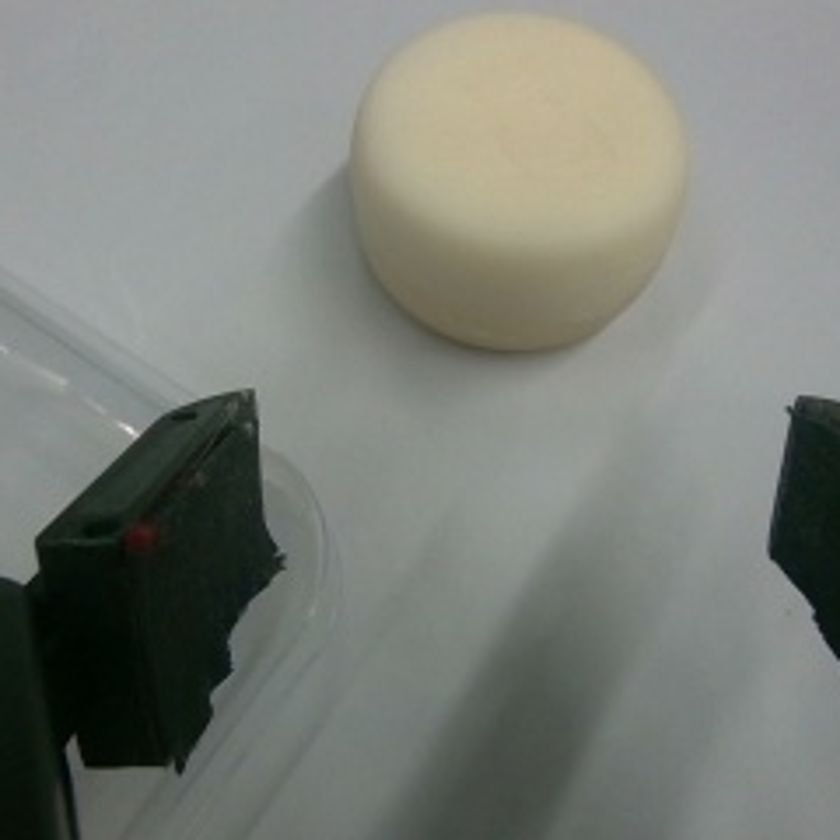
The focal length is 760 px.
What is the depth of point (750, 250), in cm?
17.4
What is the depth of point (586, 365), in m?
0.16
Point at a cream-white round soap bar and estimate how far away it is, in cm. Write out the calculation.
Location: (519, 148)
Endpoints: (351, 182), (684, 182)
Size in pixels = 684 - 351 = 333 px
Real size ~ 6.1 cm
Distance from the camera = focal length * real size / size in pixels = 760 * 6.1 / 333 = 13.9 cm
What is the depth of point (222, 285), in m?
0.17
